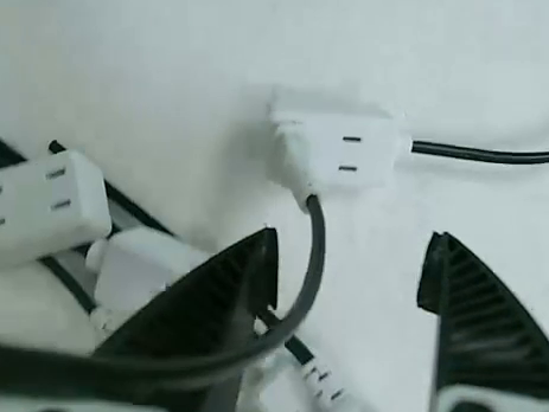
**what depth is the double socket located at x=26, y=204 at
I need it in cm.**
About 18.6 cm from the camera.

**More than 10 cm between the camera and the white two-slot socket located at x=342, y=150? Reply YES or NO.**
YES

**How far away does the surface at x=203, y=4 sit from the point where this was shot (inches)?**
Estimated at 9.1 in.

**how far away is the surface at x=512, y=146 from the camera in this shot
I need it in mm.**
It's roughly 226 mm from the lens.

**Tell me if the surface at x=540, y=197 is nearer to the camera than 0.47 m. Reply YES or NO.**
YES

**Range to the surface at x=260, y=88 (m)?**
0.225 m.

